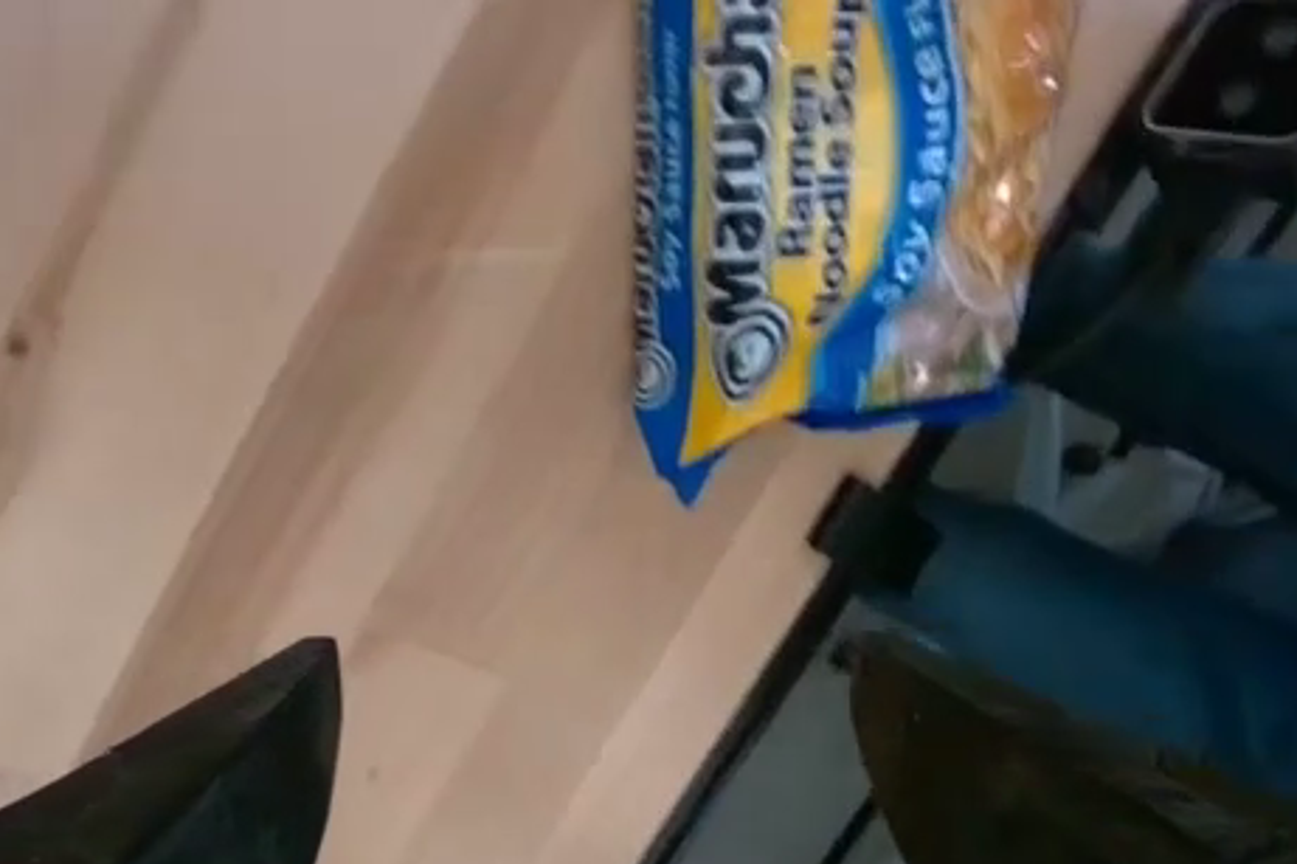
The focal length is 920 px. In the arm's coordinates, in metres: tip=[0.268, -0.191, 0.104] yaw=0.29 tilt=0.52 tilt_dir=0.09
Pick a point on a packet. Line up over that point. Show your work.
Packet: pixel (845, 116)
Going straight down, the gripper lands at: (324, 419)
Gap right in the image ≈ 0.105 m
Gap up in the image ≈ 0.057 m
Image right, in the arm's axes = (cos(yaw), sin(yaw)) = (cos(0.29), sin(0.29)) = (0.958, 0.286)
Image up, in the arm's axes = (-sin(yaw), cos(yaw)) = (-0.286, 0.958)
Move = gap right * image right + gap up * image up = 0.105 * (0.958, 0.286) + 0.057 * (-0.286, 0.958) = (0.084, 0.085) m
Target = tip + move = (0.268, -0.191) + (0.084, 0.085) = (0.352, -0.106) m
Length of the move = sqrt(0.084^2 + 0.085^2) = 0.120 m
Lined up to begin with (within 0.02 m)? 0.120 >= 0.02, so no
